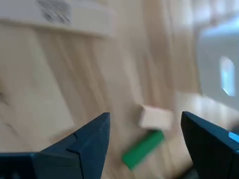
Q: Planning a pinch grasp: is the green bar at 142,147 narrower than the 4.7 centimeters finger gap? Yes or no?
A: Yes
Q: Could you tell me how long the green bar at 142,147 is in the real world? (Unit: centimeters)
A: Roughly 7.9 centimeters
Q: Quick check: the tan block at 155,116 wider than 1.9 centimeters? Yes or no?
A: Yes
Q: Looking at this photo, what's the depth of the green bar at 142,147? (Unit: centimeters)
A: Roughly 25.4 centimeters
